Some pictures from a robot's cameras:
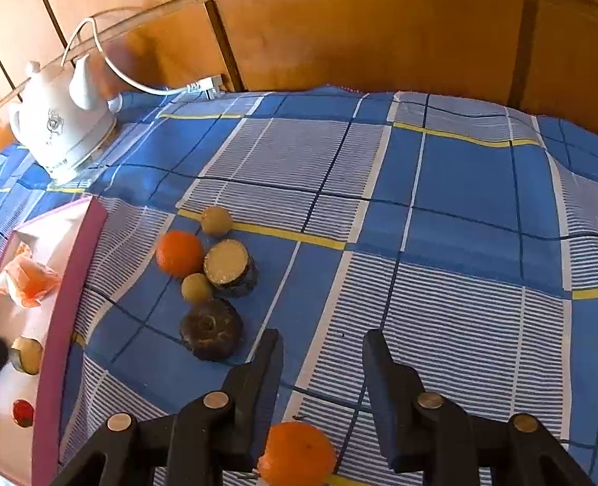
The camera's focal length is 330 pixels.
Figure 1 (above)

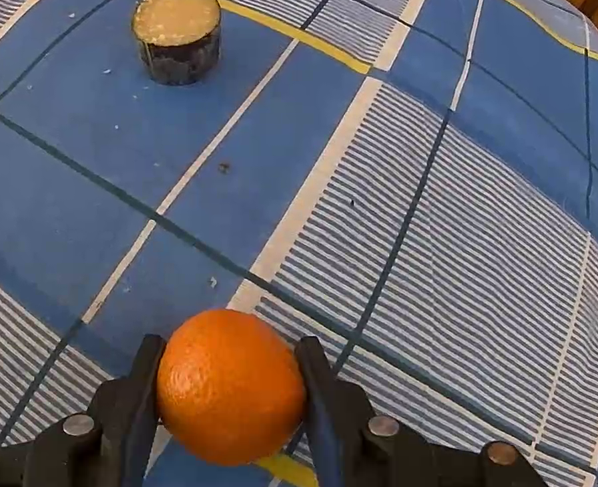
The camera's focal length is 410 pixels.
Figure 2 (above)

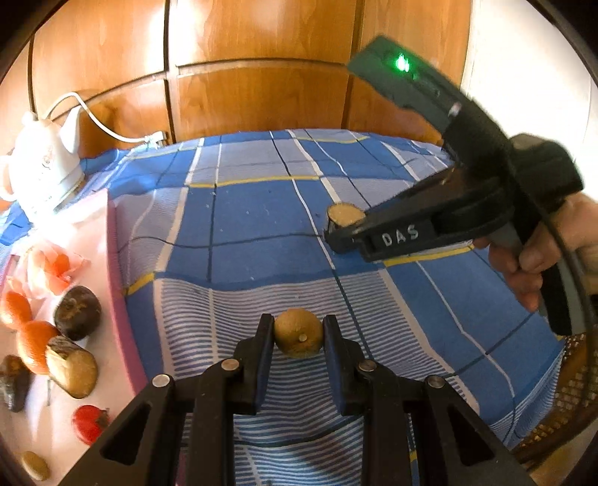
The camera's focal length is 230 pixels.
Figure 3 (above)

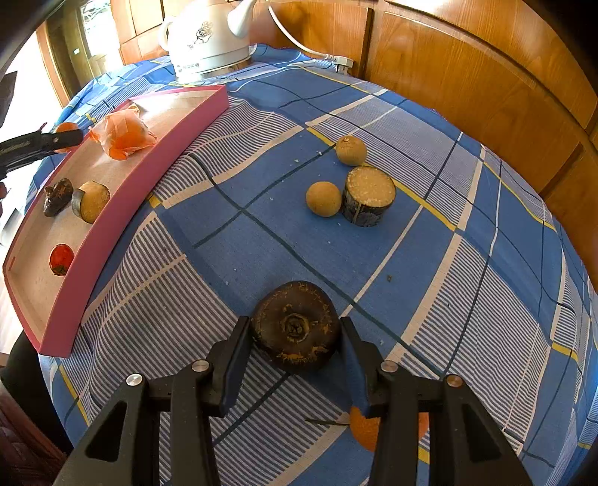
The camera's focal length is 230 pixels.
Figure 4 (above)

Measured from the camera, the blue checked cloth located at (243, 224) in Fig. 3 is 208 mm away.
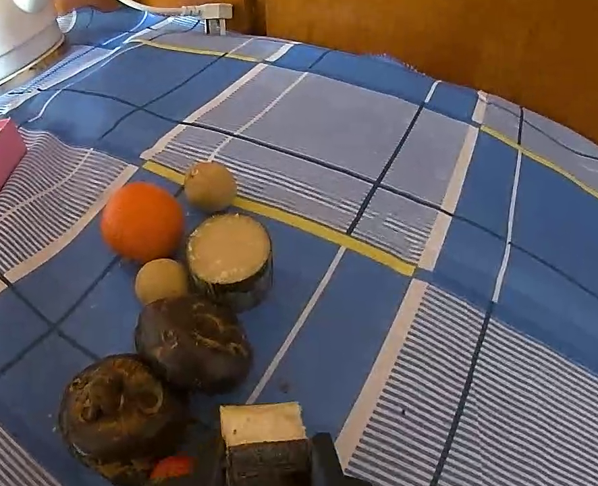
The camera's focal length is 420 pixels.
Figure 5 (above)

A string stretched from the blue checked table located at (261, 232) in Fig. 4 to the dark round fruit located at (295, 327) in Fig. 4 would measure 70 mm.
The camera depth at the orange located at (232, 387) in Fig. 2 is 89 mm.
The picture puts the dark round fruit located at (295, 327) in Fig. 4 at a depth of 102 mm.
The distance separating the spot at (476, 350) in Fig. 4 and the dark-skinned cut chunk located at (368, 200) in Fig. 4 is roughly 130 mm.
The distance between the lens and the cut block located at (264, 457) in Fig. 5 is 104 mm.
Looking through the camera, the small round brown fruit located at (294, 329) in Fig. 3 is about 107 mm away.
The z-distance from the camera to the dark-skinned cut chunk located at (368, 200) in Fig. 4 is 134 mm.
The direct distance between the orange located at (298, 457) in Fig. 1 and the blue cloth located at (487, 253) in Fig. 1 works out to 186 mm.
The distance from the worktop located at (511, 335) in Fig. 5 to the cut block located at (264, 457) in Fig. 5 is 129 mm.
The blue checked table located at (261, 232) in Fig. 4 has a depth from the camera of 147 mm.
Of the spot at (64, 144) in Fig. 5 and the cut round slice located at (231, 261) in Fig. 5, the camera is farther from the spot at (64, 144) in Fig. 5.
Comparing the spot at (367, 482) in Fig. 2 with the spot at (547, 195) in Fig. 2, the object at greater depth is the spot at (547, 195) in Fig. 2.
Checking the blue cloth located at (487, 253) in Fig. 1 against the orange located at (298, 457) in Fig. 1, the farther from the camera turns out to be the blue cloth.
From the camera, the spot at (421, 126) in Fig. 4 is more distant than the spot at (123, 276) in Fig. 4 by 109 mm.
